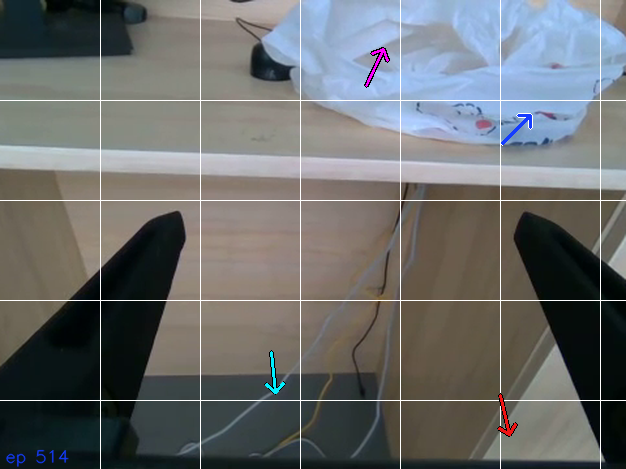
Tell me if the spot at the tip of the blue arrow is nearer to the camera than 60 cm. Yep
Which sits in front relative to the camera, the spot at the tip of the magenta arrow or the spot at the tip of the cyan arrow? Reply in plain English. The spot at the tip of the magenta arrow, I think.
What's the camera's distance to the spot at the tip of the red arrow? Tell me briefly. Approximately 58.3 cm.
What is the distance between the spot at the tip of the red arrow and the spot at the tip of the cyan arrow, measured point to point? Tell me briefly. Best guess: 69.9 cm.
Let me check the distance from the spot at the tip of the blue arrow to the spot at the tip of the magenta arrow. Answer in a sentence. That's roughly 19.0 cm.
